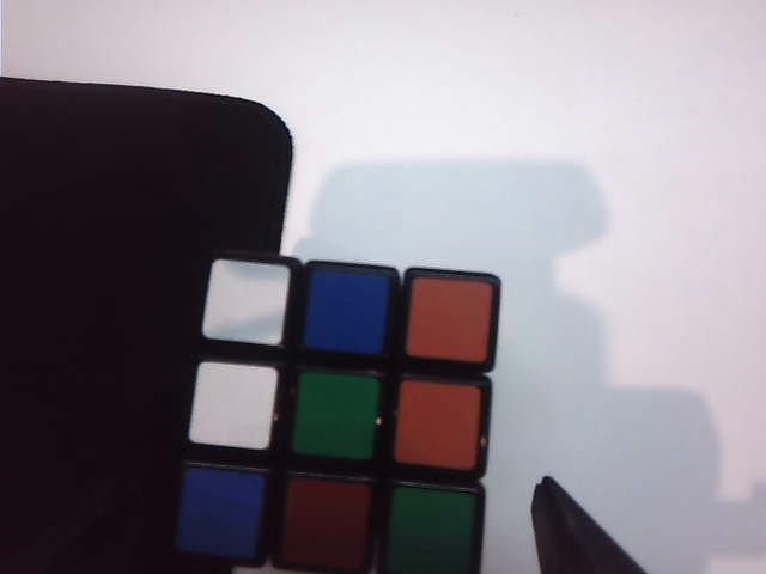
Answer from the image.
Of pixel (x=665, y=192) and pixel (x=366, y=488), pixel (x=665, y=192) is lower.
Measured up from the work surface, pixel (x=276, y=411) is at 5.7 cm.
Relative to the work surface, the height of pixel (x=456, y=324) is 5.7 cm.
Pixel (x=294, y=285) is 5.7 cm above the work surface.
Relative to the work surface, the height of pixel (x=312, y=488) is 5.7 cm.
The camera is 15.9 cm above the work surface.
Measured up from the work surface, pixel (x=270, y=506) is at 5.7 cm.
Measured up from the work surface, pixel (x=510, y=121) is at 0.0 cm.
